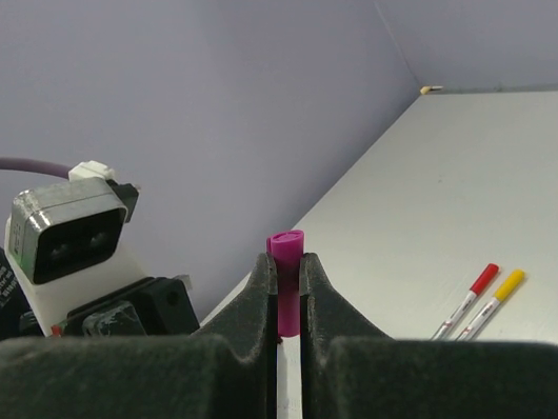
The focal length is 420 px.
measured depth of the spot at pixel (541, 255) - 0.440 m.
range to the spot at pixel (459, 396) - 0.031 m.
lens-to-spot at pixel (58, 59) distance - 0.618 m.
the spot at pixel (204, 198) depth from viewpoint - 0.759 m.
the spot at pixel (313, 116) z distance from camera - 0.818 m.
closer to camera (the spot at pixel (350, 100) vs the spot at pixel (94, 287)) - The spot at pixel (94, 287).
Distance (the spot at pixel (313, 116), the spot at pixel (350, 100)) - 0.091 m.
